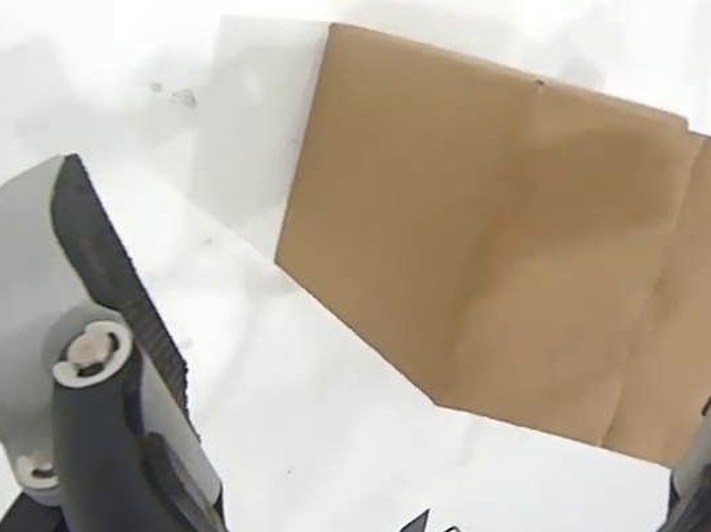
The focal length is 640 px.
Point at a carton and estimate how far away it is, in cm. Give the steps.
Pixel: (522, 254)
Edge pixels: (518, 425), (612, 97)
Apparent span = sqrt((612 - 518)^2 + (425 - 97)^2) = 341 px
True span ≈ 8.4 cm
Distance = focal length * true span / apparent span = 640 * 8.4 / 341 = 15.8 cm
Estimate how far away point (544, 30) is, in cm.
25.7
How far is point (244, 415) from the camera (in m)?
0.222
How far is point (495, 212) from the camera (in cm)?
14.8
